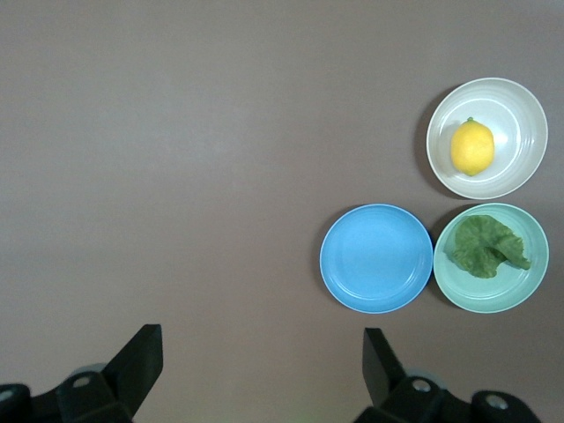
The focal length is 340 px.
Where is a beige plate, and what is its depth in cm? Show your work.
Pixel: (522, 105)
Edge pixels: (487, 77), (487, 199)
Apparent size = 199 - 77 = 122 px
Physical size: about 19.8 cm
Distance = focal length * physical size / apparent size = 340 * 19.8 / 122 = 55.2 cm
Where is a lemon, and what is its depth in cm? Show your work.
Pixel: (472, 147)
Edge pixels: (460, 171), (484, 126)
Apparent size = sqrt((484 - 460)^2 + (171 - 126)^2) = 51 px
Physical size: about 7.6 cm
Distance = focal length * physical size / apparent size = 340 * 7.6 / 51 = 50.7 cm
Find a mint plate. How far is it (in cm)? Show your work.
Pixel: (485, 300)
Edge pixels: (491, 203), (491, 313)
Apparent size = 313 - 203 = 110 px
Physical size: about 19.7 cm
Distance = focal length * physical size / apparent size = 340 * 19.7 / 110 = 60.9 cm
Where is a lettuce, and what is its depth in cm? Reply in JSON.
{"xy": [486, 244], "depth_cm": 59.9}
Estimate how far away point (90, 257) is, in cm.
63.7
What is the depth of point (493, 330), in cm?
62.7
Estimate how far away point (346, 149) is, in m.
0.594
